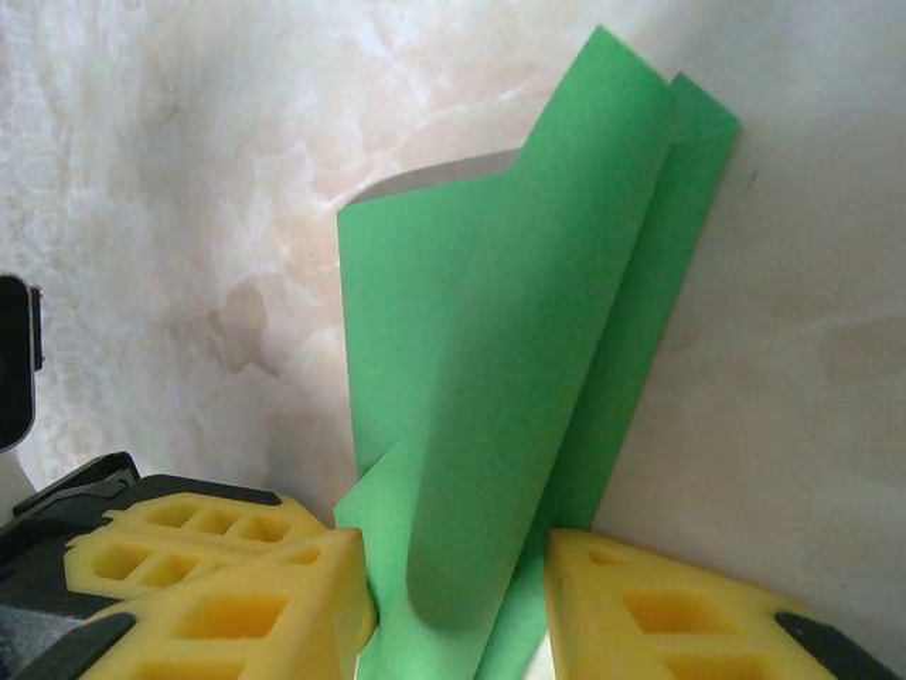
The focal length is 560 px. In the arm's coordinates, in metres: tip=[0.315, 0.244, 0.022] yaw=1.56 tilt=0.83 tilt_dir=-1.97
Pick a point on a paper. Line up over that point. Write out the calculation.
Paper: at (510, 369)
Where the gripper would land: (457, 556)
Offset right in the picture ≈ 0.015 m
Offset up in the picture ≈ 0.035 m
Picture right, in the arm's axes = (cos(yaw), sin(yaw)) = (cos(1.56), sin(1.56)) = (0.011, 1.000)
Picture up, in the arm's axes = (-sin(yaw), cos(yaw)) = (-1.000, 0.011)
Move = offset right · picture right + offset up · picture up = 0.015 · (0.011, 1.000) + 0.035 · (-1.000, 0.011) = (-0.035, 0.015) m
Target = tip + move = (0.315, 0.244) + (-0.035, 0.015) = (0.280, 0.259) m
Length of the move = √((-0.035)² + 0.015²) = 0.038 m
Already lined up (within 0.02 m)? 0.038 ≥ 0.02, so no
